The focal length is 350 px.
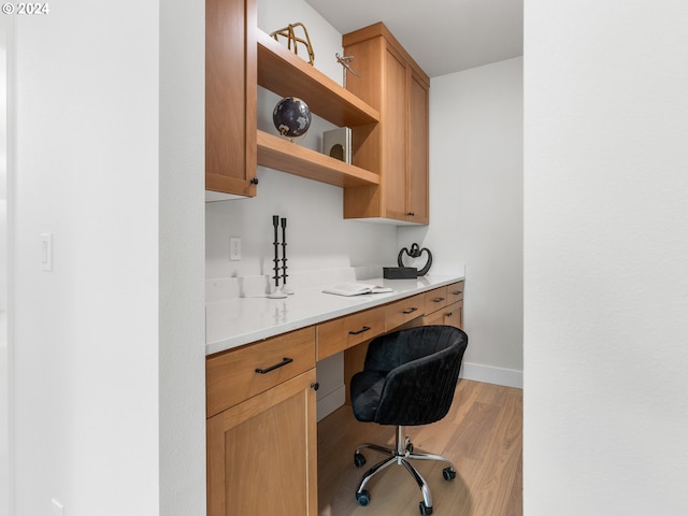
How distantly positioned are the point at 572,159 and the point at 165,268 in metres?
0.77

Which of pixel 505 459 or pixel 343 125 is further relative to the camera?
pixel 343 125

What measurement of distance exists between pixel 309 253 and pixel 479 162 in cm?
179

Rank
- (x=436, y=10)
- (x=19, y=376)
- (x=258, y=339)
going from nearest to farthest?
(x=258, y=339) → (x=19, y=376) → (x=436, y=10)

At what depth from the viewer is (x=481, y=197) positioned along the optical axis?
304cm

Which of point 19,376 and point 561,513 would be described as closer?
point 561,513

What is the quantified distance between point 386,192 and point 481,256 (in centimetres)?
114

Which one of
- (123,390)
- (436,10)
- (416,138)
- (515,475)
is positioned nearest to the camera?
(123,390)

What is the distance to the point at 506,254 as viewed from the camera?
2.93 m

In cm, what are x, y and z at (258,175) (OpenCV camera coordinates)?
(-45, -43, 186)

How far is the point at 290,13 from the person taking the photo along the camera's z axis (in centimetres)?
207

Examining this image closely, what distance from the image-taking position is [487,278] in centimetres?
302

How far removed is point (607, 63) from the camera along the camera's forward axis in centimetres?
43

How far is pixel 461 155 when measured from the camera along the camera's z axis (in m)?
3.12

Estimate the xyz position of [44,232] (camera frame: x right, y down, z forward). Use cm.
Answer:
(-92, -8, 108)

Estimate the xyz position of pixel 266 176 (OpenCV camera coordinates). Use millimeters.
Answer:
(-422, -439, 1911)

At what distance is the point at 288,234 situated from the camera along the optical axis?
81.6 inches

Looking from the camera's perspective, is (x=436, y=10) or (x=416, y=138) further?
(x=416, y=138)

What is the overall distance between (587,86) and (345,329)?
116cm

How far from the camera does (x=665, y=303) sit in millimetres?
413

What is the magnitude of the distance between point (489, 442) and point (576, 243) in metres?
1.95

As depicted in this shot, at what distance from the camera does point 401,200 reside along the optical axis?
2.72 meters

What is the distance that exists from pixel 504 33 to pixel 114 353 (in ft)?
9.94
